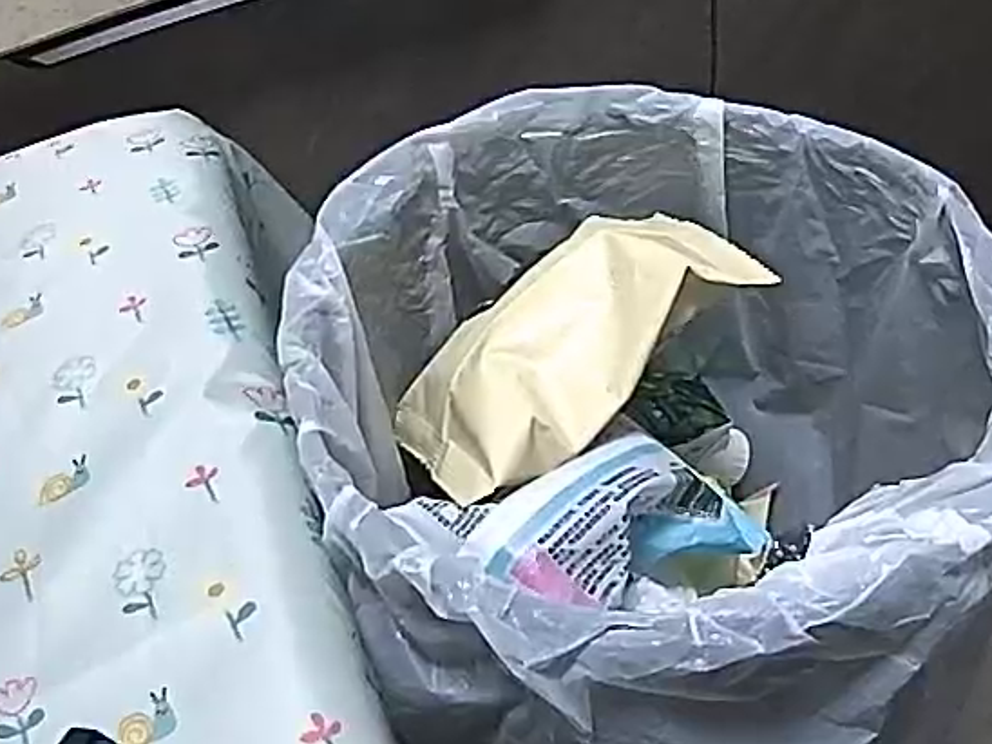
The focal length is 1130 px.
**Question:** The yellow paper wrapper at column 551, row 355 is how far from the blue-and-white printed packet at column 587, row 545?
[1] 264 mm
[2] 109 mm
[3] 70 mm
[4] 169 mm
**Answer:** 3

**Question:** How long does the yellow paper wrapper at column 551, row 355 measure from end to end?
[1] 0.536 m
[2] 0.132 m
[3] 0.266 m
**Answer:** 2

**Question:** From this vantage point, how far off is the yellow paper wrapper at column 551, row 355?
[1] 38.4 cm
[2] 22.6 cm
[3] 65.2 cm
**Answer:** 1

